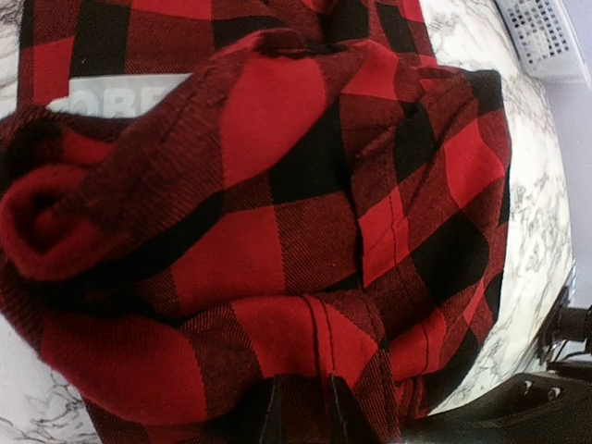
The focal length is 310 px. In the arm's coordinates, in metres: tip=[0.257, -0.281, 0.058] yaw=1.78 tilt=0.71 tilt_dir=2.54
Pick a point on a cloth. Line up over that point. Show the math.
Cloth: at (294, 226)
Where the gripper would land: (247, 347)
Offset right in the picture ≈ 0.006 m
Offset up in the picture ≈ 0.055 m
Picture right, in the arm's axes = (cos(yaw), sin(yaw)) = (cos(1.78), sin(1.78)) = (-0.208, 0.978)
Picture up, in the arm's axes = (-sin(yaw), cos(yaw)) = (-0.978, -0.208)
Move = offset right × picture right + offset up × picture up = 0.006 × (-0.208, 0.978) + 0.055 × (-0.978, -0.208) = (-0.055, -0.006) m
Target = tip + move = (0.257, -0.281) + (-0.055, -0.006) = (0.202, -0.287) m
Distance to move = √((-0.055)² + (-0.006)²) = 0.055 m
Lined up to begin with (within 0.02 m)? 0.055 ≥ 0.02, so no
